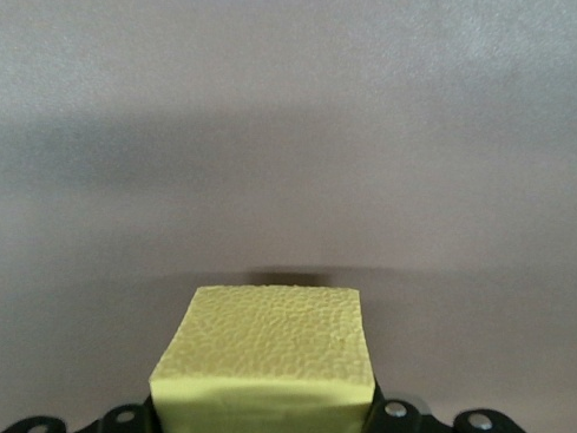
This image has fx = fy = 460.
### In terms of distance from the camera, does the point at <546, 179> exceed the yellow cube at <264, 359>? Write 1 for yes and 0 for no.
1

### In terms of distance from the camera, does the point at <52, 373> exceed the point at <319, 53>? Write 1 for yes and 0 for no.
1

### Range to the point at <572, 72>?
I'd say 16.4 cm.

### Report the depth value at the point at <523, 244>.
Depth: 18.3 cm.

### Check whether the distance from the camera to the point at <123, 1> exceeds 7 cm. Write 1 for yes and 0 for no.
1

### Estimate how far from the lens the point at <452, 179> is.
Around 17.7 cm.

